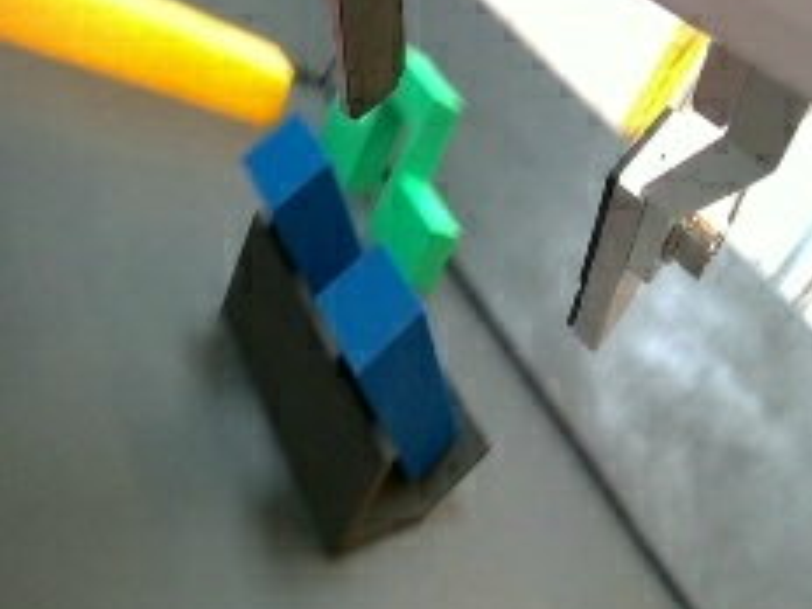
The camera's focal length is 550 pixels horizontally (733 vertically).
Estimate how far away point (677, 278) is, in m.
0.454
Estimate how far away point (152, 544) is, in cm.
18.8
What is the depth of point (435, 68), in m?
0.587
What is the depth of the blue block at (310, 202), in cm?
22.8
